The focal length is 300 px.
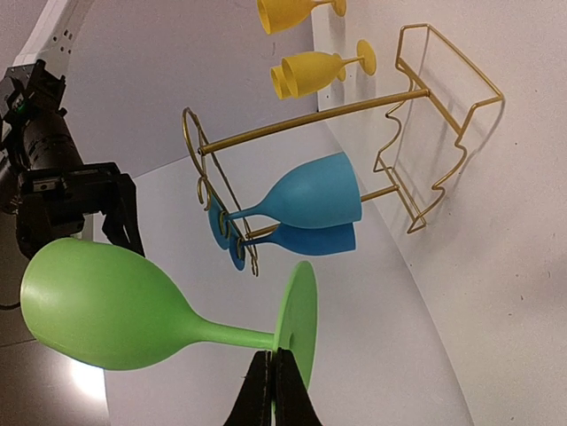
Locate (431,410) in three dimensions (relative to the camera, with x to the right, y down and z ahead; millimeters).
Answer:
(367, 474, 529)

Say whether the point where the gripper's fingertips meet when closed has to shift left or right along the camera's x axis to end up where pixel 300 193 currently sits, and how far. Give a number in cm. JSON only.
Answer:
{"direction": "right", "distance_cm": 2.9}

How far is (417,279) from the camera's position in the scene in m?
0.658

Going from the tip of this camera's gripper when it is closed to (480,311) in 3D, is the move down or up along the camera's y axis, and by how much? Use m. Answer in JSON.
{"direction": "down", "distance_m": 0.124}

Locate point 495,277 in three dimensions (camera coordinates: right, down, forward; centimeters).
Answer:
(32.8, 10.3, 35.7)

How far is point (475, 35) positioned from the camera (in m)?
0.250

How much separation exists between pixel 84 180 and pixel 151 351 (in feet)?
0.615

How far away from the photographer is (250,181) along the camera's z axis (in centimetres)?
95.7

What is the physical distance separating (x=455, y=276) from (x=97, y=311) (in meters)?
0.561

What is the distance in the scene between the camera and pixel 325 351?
0.658 m

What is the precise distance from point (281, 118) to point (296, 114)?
0.057 metres

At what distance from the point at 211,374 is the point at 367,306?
0.429 m

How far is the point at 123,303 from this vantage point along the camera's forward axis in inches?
3.82

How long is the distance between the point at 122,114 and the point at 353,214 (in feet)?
2.657

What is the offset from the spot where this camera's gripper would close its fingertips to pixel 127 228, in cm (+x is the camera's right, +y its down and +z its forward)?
(-13.3, -3.4, 15.7)

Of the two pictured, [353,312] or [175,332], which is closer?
[175,332]

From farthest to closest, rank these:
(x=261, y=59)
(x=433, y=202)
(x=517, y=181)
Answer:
(x=261, y=59) > (x=433, y=202) > (x=517, y=181)

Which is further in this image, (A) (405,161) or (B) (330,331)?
(B) (330,331)

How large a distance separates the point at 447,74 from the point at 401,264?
528mm

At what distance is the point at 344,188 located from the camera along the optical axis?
317 mm

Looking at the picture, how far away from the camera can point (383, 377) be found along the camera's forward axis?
0.599m

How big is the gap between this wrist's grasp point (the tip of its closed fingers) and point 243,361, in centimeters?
67.6

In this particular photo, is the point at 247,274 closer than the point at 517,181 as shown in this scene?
No

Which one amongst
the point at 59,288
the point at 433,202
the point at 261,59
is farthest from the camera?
the point at 261,59

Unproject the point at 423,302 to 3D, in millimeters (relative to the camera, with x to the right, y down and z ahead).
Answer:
(374, 237, 669)

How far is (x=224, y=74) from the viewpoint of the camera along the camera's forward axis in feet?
2.768

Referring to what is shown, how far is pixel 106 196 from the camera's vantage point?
0.255 m
